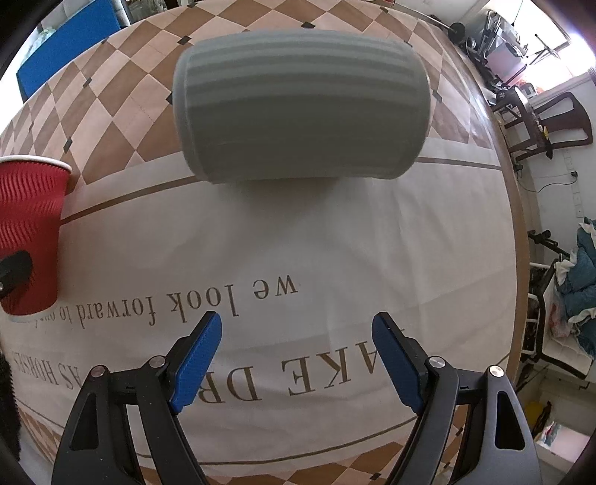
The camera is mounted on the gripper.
In terms of distance from the camera, does the point at x=481, y=208 exceed the point at x=140, y=133?
yes

distance from camera to the point at x=236, y=249? Give it in inches.
~5.5 inches

What depth would a depth sensor at the camera report for the point at x=372, y=284? Give it in inches.
~6.0 inches

What depth would a depth sensor at the camera report for the point at x=285, y=316? Give it in inches.
~5.6 inches

Please determine how far apart the point at x=285, y=316 and the point at x=287, y=415 are. Give it in inches.
~3.0 inches

How far is the point at x=337, y=189 from me, looking through this camera? Give it in inches.
~5.9 inches

Measure the point at x=140, y=133 to the point at x=481, y=208, straight line. Give it in inches.
~12.0 inches

Distance between the point at x=337, y=189 and the point at x=236, y=249 please
Give it in inches.
~3.1 inches

